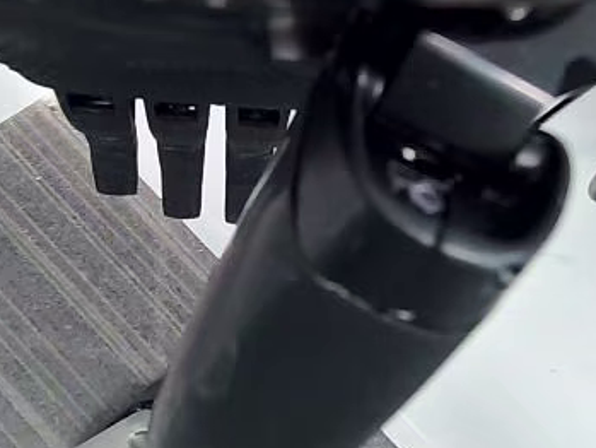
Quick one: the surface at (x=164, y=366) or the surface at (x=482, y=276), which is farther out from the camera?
surface at (x=164, y=366)
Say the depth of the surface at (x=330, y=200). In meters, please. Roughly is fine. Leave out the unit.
0.06
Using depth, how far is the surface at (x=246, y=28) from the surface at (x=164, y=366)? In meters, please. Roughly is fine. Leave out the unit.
0.62
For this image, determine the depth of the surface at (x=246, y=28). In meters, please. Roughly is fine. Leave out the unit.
0.06
